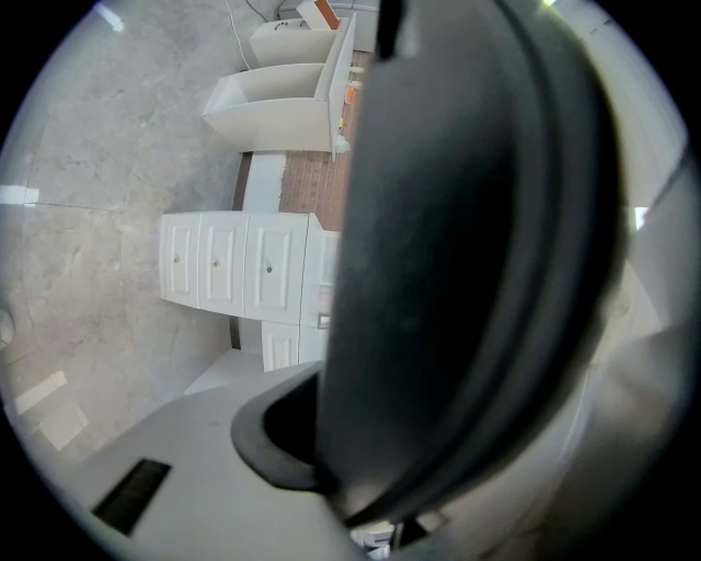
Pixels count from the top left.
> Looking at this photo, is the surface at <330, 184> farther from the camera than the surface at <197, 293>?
yes
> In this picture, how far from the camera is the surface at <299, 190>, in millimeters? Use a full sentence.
The surface at <299, 190> lies at roughly 1088 mm from the camera.
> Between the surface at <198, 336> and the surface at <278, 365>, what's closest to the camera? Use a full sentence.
For the surface at <198, 336> versus the surface at <278, 365>, closer to the camera is the surface at <278, 365>.
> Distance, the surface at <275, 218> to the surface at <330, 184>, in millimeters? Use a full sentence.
Measured point to point, the surface at <275, 218> and the surface at <330, 184> are 763 mm apart.
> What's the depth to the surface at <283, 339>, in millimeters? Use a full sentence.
The estimated depth of the surface at <283, 339> from the camera is 569 mm.
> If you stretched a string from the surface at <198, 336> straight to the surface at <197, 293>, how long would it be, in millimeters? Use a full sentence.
The estimated distance from the surface at <197, 293> to the surface at <198, 336> is 557 mm.
